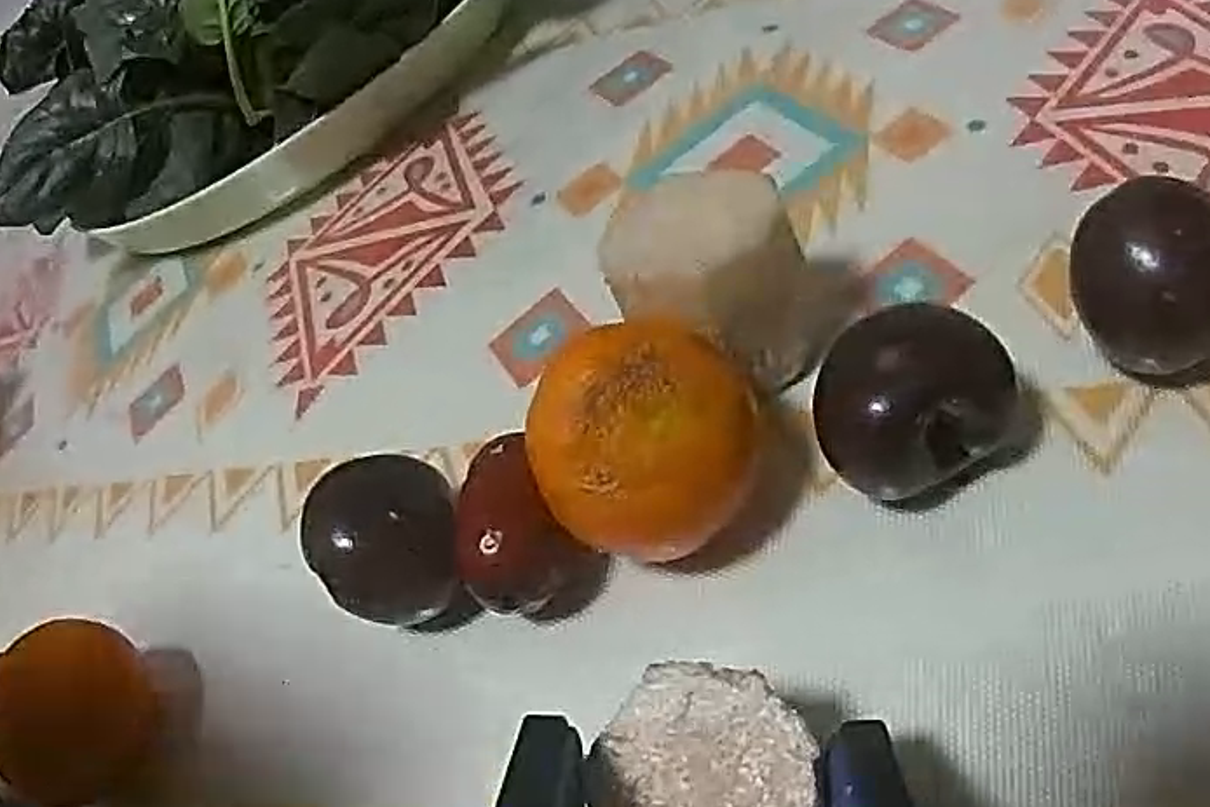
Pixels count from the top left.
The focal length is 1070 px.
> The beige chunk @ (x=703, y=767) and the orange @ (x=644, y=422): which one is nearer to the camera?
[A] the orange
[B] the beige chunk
[B]
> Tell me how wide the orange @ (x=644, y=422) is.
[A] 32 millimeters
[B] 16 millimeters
[A]
